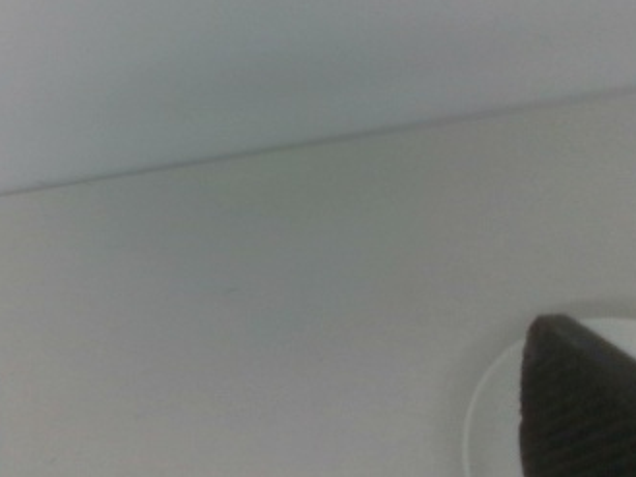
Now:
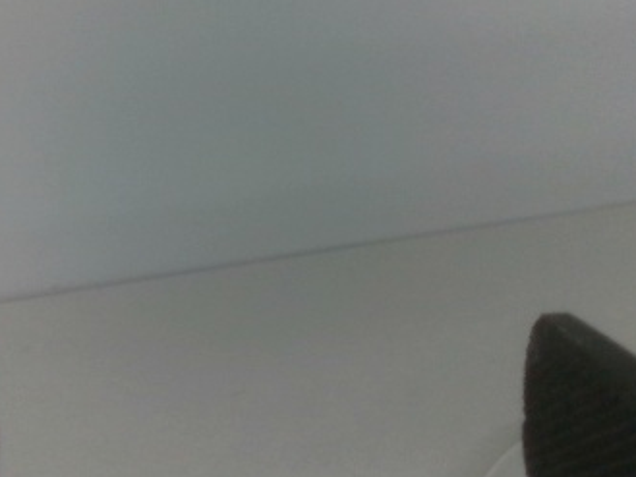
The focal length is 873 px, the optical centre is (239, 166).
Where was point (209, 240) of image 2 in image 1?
[199, 132]
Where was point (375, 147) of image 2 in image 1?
[373, 34]
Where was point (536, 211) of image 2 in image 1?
[540, 97]
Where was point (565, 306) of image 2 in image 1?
[565, 198]
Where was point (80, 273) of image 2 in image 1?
[66, 167]
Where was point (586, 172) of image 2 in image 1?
[595, 56]
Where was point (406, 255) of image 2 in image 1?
[404, 146]
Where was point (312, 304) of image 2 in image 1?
[305, 197]
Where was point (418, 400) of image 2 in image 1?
[411, 297]
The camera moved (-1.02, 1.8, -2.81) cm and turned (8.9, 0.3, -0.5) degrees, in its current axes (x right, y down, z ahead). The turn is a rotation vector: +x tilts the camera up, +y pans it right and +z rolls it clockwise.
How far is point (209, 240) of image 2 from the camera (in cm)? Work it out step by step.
Same point in image 1: (199, 132)
Lens distortion: small
Corrected for the turn = (199, 132) rotated by (-8.9, -0.3, 0.5) degrees = (194, 268)
Disparity in y = 268 - 240 = 28 px
Pixels from centre = 268 - 166 = 102 px
Depth = (focal length * move down - pixels from centre * move ahead) / disparity = (873 * 1.8 - 102 * (-2.81)) / 28 = (1571.4 - (-286.62)) / 28 = 1858.02 / 28 = 66.4 cm
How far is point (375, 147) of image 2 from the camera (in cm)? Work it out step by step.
Same point in image 1: (373, 34)
Lens distortion: small
Corrected for the turn = (373, 34) rotated by (-8.9, -0.3, 0.5) degrees = (367, 172)
Disparity in y = 172 - 147 = 25 px
Pixels from centre = 172 - 166 = 6 px
Depth = (focal length * move down - pixels from centre * move ahead) / disparity = (873 * 1.8 - 6 * (-2.81)) / 25 = (1571.4 - (-16.86)) / 25 = 1588.26 / 25 = 63.5 cm
